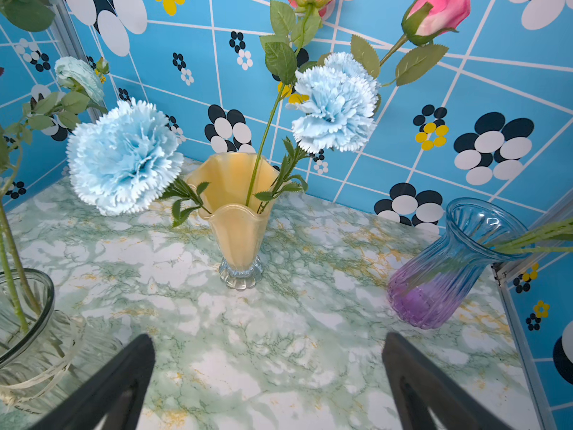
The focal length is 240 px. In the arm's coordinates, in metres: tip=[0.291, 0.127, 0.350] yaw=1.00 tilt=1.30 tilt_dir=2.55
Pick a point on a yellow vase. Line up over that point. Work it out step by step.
Yellow vase: pixel (237, 223)
Spot straight below the gripper: below the picture
Error right in the picture ≈ -0.027 m
Error up in the picture ≈ 0.197 m
Picture right, in the arm's axes = (cos(yaw), sin(yaw)) = (cos(1.00), sin(1.00)) = (0.540, 0.841)
Picture up, in the arm's axes = (-sin(yaw), cos(yaw)) = (-0.841, 0.540)
Move = error right × picture right + error up × picture up = -0.027 × (0.540, 0.841) + 0.197 × (-0.841, 0.540) = (-0.180, 0.084) m
Goal = tip + move = (0.291, 0.127) + (-0.180, 0.084) = (0.111, 0.211) m
Distance to move = √((-0.180)² + 0.084²) = 0.199 m
Lined up before moving (within 0.02 m)? 0.199 ≥ 0.02, so no
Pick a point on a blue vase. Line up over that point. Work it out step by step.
Blue vase: pixel (444, 267)
Spot straight below the gripper: below the picture
Error right in the picture ≈ 0.293 m
Error up in the picture ≈ 0.184 m
Picture right, in the arm's axes = (cos(yaw), sin(yaw)) = (cos(1.00), sin(1.00)) = (0.540, 0.841)
Picture up, in the arm's axes = (-sin(yaw), cos(yaw)) = (-0.841, 0.540)
Move = error right × picture right + error up × picture up = 0.293 × (0.540, 0.841) + 0.184 × (-0.841, 0.540) = (0.003, 0.346) m
Goal = tip + move = (0.291, 0.127) + (0.003, 0.346) = (0.294, 0.473) m
Distance to move = √(0.003² + 0.346²) = 0.346 m
Lined up before moving (within 0.02 m)? 0.346 ≥ 0.02, so no
